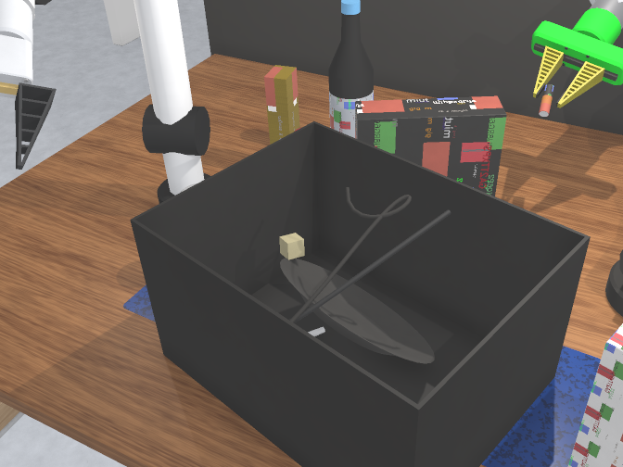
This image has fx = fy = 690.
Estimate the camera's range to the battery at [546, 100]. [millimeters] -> 1003
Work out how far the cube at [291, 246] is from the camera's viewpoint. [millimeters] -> 878
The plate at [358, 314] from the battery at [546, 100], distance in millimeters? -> 423
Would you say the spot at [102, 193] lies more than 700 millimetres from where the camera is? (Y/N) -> Y
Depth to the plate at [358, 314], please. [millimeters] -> 902
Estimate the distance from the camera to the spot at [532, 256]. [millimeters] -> 784
